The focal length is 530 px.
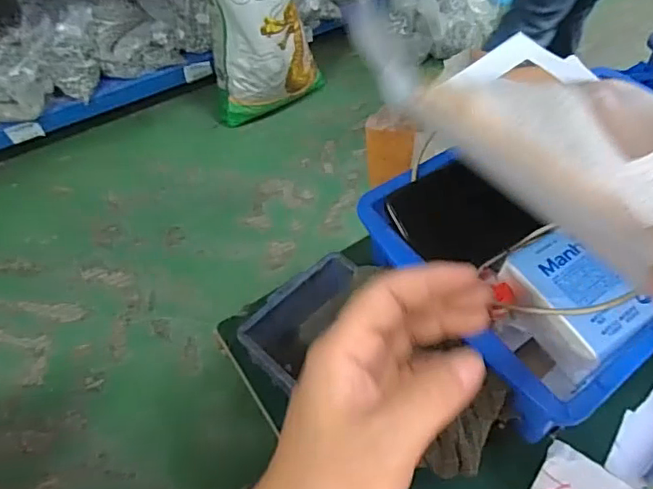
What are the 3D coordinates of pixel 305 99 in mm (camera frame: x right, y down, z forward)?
(-62, -474, 1719)

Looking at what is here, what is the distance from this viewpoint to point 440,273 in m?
0.236

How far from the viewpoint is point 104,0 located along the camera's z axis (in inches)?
62.21

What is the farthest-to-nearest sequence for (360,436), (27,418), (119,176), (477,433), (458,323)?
(119,176)
(27,418)
(477,433)
(458,323)
(360,436)

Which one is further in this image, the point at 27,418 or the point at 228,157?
the point at 228,157

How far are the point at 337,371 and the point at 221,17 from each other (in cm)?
145.0

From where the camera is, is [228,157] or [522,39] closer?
[522,39]

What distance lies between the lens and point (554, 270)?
1.117 feet

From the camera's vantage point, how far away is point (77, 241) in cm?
147.5

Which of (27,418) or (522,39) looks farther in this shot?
(27,418)

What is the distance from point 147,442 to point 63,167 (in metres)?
0.835

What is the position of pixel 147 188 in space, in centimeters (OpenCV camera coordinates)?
(-50.7, -16.6, 158.7)

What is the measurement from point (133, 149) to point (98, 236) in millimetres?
325

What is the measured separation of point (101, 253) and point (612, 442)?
1328 mm

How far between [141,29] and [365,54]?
72.6cm

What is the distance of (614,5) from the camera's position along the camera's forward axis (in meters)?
1.923

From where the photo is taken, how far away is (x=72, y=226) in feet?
4.949

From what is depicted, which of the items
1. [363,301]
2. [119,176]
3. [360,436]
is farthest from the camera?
[119,176]

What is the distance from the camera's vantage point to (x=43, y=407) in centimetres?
125.4

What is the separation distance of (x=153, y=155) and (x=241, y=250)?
18.15 inches

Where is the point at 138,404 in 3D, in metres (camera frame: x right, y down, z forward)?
(-0.402, 0.345, 1.234)

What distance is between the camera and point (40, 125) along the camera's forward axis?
1600 millimetres

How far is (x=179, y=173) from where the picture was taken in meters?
1.618
